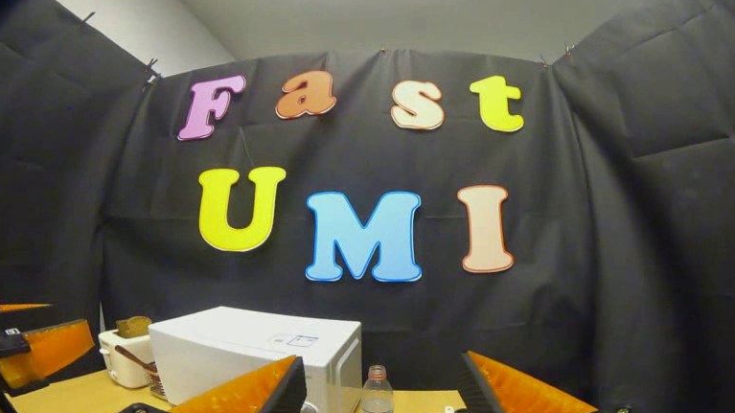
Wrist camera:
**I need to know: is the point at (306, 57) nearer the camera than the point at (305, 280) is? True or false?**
false

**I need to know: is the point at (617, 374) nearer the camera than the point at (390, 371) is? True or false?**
true

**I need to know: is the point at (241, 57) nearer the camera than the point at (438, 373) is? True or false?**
false

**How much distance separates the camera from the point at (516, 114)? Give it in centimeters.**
roughly 92.3 cm

